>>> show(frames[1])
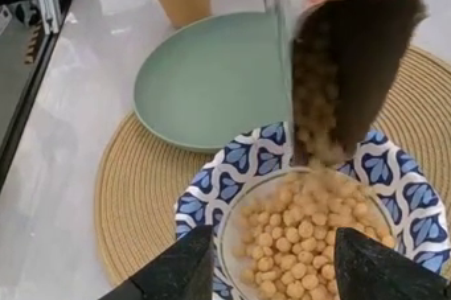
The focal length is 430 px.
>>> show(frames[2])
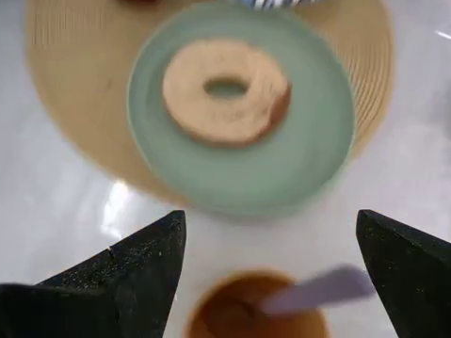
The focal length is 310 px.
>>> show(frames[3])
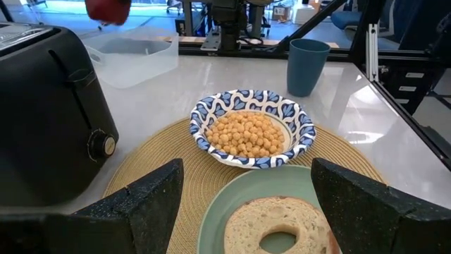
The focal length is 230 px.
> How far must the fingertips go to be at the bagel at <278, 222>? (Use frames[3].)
6 inches
